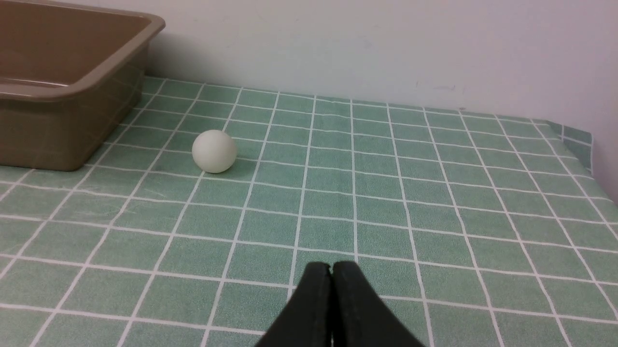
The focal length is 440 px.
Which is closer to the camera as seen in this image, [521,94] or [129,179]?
[129,179]

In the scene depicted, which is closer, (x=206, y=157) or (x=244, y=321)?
(x=244, y=321)

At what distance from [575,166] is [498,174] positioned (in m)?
0.105

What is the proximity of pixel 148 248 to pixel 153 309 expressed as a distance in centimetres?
5.8

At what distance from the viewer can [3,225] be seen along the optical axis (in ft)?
1.094

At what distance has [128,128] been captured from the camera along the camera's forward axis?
0.470 metres

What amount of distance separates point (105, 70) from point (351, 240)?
0.248 metres

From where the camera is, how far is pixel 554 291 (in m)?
0.338

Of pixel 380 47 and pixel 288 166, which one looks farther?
pixel 380 47

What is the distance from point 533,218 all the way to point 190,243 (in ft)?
1.016

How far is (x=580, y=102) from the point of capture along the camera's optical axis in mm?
583

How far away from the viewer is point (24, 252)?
31.4cm

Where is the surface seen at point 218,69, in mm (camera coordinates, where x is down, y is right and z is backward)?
(-148, -132, -581)

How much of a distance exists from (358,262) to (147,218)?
0.571 ft

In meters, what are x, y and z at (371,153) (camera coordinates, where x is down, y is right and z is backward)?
(-0.031, 0.058, -0.481)

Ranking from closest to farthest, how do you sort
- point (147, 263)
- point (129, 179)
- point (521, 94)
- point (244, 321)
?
1. point (244, 321)
2. point (147, 263)
3. point (129, 179)
4. point (521, 94)

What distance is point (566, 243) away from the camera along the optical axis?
0.388 m

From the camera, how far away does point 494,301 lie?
1.062ft

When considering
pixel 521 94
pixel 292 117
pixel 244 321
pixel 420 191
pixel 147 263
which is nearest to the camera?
pixel 244 321

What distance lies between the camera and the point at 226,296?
0.988 feet

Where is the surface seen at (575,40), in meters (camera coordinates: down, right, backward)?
(-0.173, 0.314, -0.538)

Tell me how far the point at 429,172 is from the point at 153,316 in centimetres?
30.3

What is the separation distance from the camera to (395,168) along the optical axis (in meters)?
0.462
